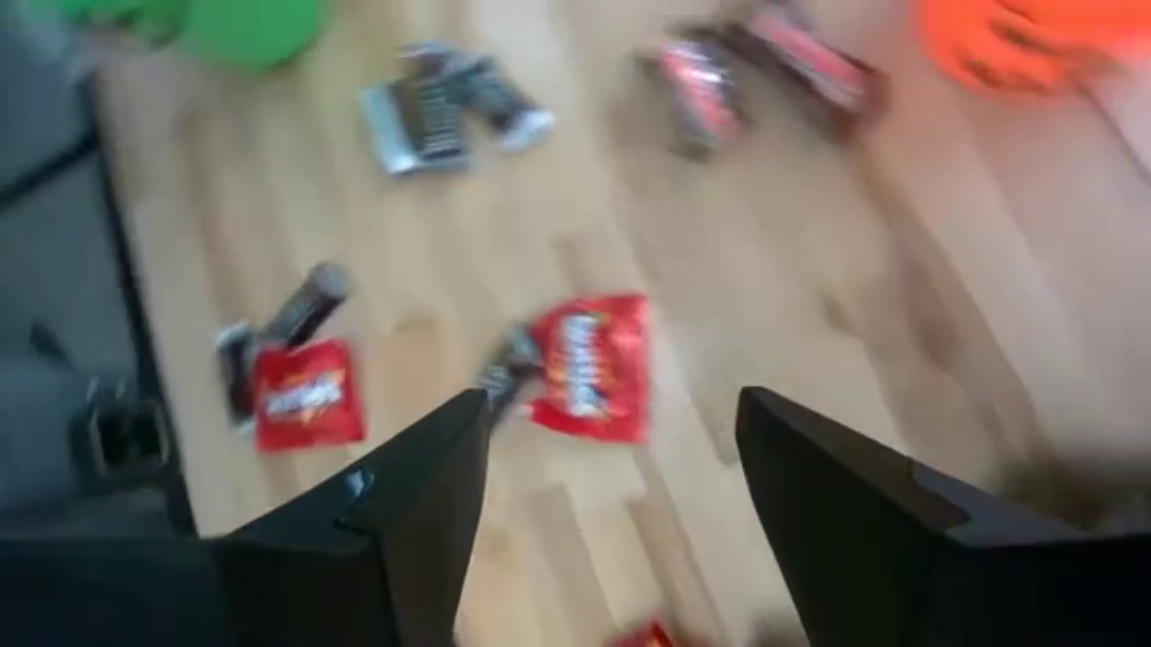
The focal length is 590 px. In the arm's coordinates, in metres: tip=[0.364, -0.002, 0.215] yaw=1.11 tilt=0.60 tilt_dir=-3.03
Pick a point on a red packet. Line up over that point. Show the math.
Red packet: at (585, 367)
Spot straight below the gripper: (735, 408)
Error right in the picture ≈ -0.078 m
Error up in the picture ≈ 0.022 m
Picture right, in the arm's axes = (cos(yaw), sin(yaw)) = (cos(1.11), sin(1.11)) = (0.445, 0.896)
Picture up, in the arm's axes = (-sin(yaw), cos(yaw)) = (-0.896, 0.445)
Move = error right × picture right + error up × picture up = -0.078 × (0.445, 0.896) + 0.022 × (-0.896, 0.445) = (-0.054, -0.060) m
New position = tip + move = (0.364, -0.002) + (-0.054, -0.060) = (0.310, -0.062) m
Length of the move = √((-0.054)² + (-0.060)²) = 0.081 m
Lined up already (within 0.02 m)? 0.081 ≥ 0.02, so no
